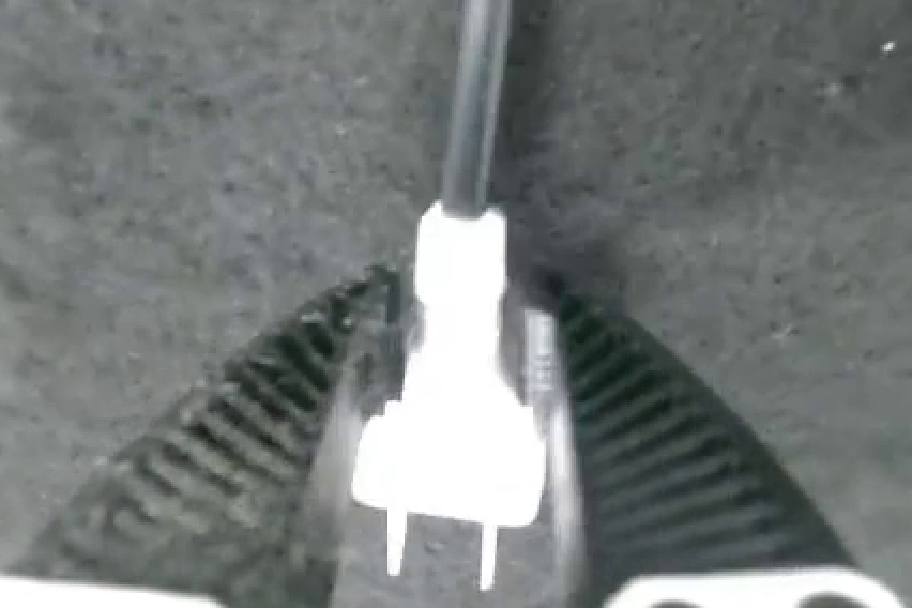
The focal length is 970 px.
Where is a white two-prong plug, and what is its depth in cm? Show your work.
Position in the image: (454, 450)
Edges: (444, 517), (487, 212)
Apparent size = √((487 - 444)² + (517 - 212)²) = 308 px
Physical size ≈ 4.0 cm
Distance from the camera = focal length · physical size / apparent size = 970 · 4.0 / 308 = 12.6 cm
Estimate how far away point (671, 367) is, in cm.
10.8
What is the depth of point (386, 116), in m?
0.121
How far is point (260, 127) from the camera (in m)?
0.122
